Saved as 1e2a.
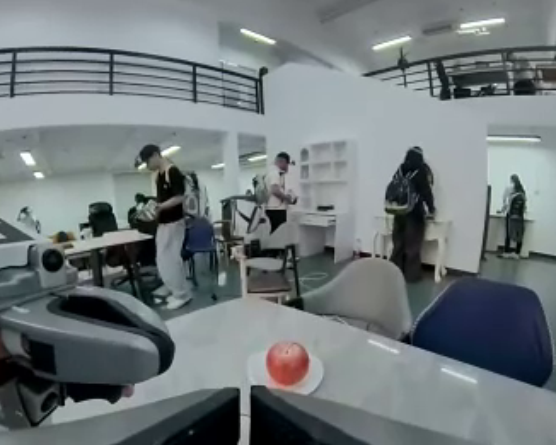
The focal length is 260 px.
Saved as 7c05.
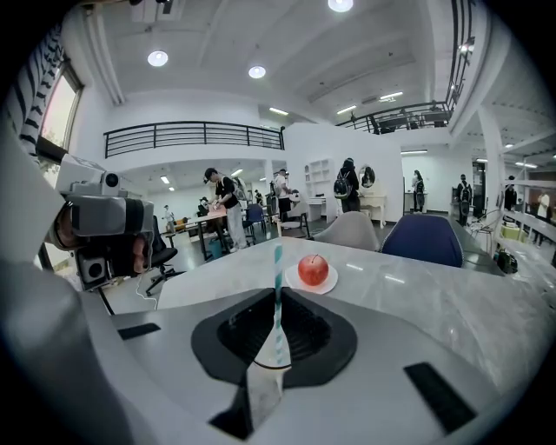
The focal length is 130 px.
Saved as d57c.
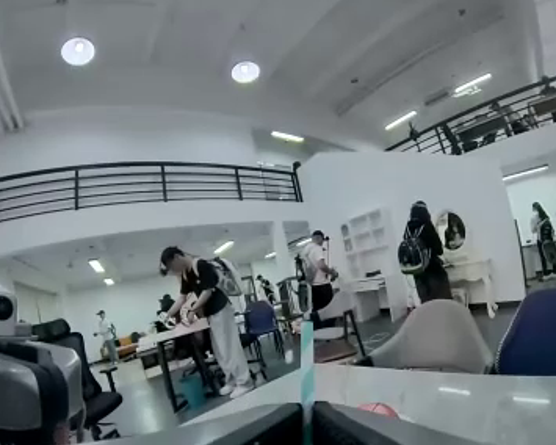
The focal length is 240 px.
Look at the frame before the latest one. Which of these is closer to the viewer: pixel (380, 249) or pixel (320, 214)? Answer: pixel (380, 249)
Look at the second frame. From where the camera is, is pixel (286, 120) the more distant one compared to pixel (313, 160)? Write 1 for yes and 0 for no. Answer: 1
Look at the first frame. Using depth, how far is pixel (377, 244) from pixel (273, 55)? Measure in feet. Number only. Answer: 16.4
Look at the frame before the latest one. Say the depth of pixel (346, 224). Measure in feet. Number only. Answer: 3.0
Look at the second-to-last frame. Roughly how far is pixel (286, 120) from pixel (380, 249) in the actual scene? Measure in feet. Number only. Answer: 21.7
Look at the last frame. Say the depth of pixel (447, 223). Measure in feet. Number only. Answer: 10.0
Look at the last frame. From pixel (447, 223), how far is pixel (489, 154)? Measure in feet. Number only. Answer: 6.4
